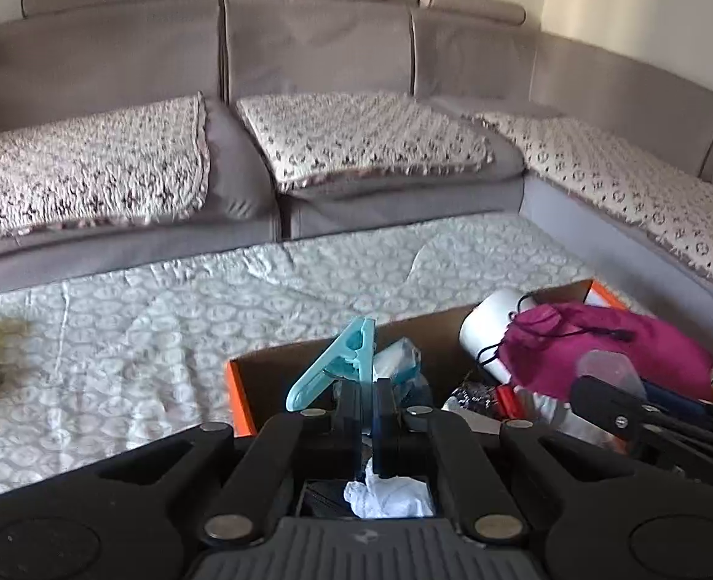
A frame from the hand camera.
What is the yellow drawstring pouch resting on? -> The drawstring pouch is magenta rather than yellow, and it rests on the other items in the open box.
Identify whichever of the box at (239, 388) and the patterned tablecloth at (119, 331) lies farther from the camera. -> the patterned tablecloth
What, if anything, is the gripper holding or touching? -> The gripper appears to be holding a turquoise clip between its jaws.
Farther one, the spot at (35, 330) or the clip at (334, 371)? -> the spot at (35, 330)
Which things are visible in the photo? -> The photo shows a sofa with patterned covers, a surface with a patterned covering, and an open box containing a turquoise clip, a magenta pouch, a white cylindrical object, crumpled white material and other small items.
